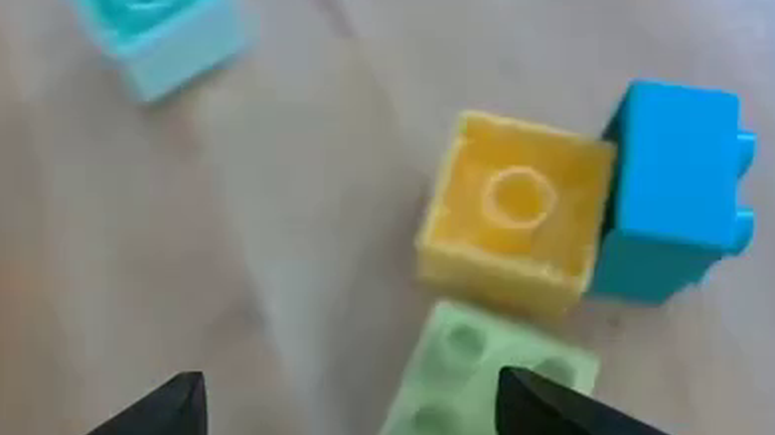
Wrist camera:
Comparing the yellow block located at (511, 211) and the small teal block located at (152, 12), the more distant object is the small teal block.
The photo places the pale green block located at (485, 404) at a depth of 11.6 centimetres.
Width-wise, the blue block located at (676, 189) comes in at 2.2 centimetres.
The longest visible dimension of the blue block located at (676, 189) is 4.0 centimetres.
